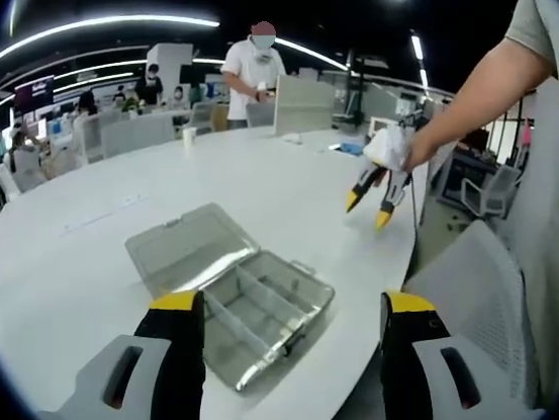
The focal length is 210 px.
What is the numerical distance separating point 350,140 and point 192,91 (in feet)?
9.667

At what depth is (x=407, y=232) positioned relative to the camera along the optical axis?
42.9 cm

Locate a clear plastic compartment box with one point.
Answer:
[260,317]

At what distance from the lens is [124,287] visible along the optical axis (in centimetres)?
24.9

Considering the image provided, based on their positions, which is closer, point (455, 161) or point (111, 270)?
point (111, 270)

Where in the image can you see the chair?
(482, 301)

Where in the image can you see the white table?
(87,251)

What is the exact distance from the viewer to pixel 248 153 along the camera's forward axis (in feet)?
2.863

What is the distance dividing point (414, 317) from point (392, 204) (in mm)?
333

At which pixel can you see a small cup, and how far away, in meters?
[189,136], 0.917 meters

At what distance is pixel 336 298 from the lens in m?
0.282

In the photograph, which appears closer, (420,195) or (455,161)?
(420,195)

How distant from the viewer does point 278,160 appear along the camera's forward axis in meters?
0.805

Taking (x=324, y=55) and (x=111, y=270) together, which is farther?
(x=324, y=55)

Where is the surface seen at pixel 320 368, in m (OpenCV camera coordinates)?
(0.044, 0.178, 0.189)

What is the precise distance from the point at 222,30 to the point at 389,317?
16.642 ft

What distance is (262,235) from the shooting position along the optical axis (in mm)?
400

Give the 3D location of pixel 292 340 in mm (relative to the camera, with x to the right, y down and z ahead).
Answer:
(12, 128, 183)

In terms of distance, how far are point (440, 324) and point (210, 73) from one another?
17.512 ft

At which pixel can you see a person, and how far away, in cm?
(258, 69), 132.2 cm

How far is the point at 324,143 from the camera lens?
3.824 feet

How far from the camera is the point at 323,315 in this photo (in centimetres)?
25.6
